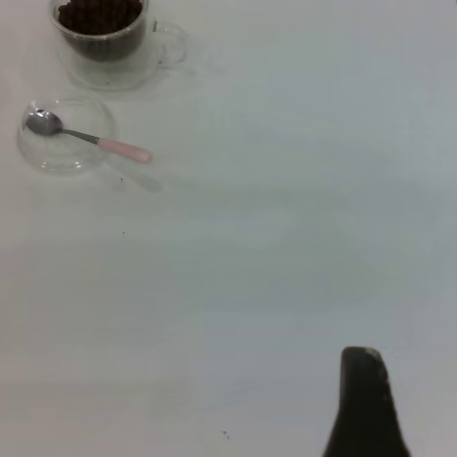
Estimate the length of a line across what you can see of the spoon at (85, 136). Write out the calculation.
Real size ≈ 12.5 cm
Endpoints: (27, 117), (151, 159)
Apparent size = √((151 − 27)² + (159 − 117)²) = 131 px
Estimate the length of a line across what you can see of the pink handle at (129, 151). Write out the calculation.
Real size ≈ 5.4 cm
Endpoints: (98, 141), (151, 159)
Apparent size = √((151 − 98)² + (159 − 141)²) = 56 px
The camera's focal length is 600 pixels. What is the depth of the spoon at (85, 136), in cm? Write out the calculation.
Depth = focal length × real size ÷ apparent size = 600 × 12.5 ÷ 131 = 57.3 cm
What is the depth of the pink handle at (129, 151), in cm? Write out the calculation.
Depth = focal length × real size ÷ apparent size = 600 × 5.4 ÷ 56 = 57.9 cm
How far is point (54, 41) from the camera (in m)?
0.619
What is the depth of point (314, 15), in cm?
65.1
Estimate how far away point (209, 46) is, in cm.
62.4
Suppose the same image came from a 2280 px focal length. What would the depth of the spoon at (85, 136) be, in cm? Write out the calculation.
Depth = focal length × real size ÷ apparent size = 2280 × 12.5 ÷ 131 = 217.6 cm
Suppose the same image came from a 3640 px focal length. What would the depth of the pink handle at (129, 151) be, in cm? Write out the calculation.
Depth = focal length × real size ÷ apparent size = 3640 × 5.4 ÷ 56 = 351.0 cm
